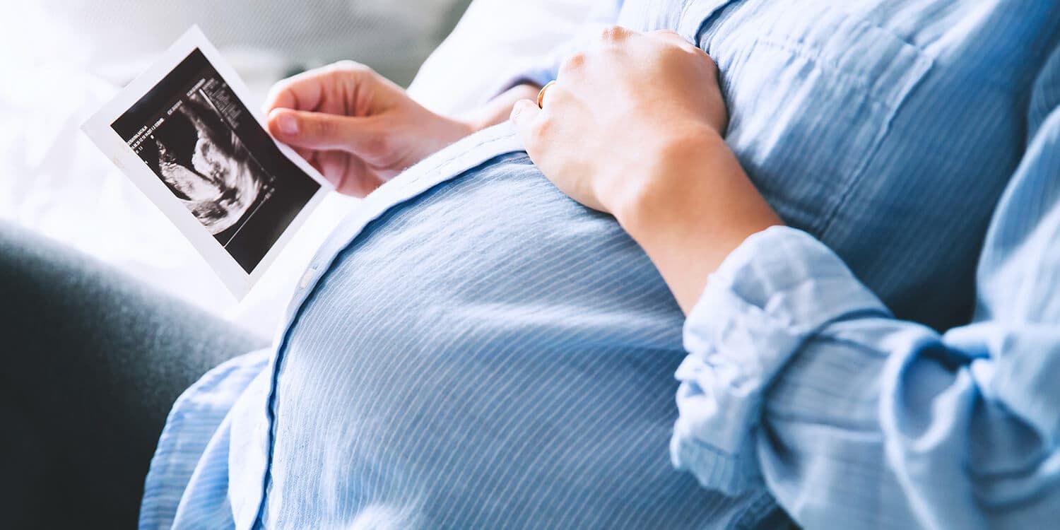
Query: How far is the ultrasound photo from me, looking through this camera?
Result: ~49.0 centimeters
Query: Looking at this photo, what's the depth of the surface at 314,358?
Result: ~40.9 centimeters
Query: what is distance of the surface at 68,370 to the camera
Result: ~49.3 centimeters
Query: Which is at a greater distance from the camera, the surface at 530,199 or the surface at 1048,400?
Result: The surface at 530,199
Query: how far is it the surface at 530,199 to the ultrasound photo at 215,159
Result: ~16.4 centimeters
